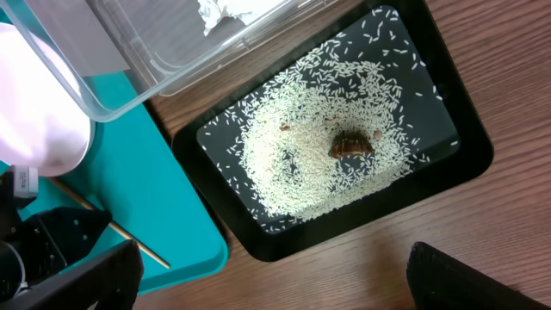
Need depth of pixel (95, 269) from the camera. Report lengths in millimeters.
72 mm.

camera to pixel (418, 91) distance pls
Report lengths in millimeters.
270 mm.

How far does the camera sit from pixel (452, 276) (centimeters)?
7 cm.

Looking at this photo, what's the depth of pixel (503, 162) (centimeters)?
28 cm.

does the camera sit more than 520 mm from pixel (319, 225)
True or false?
False.

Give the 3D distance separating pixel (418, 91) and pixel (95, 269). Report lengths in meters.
0.29 m.

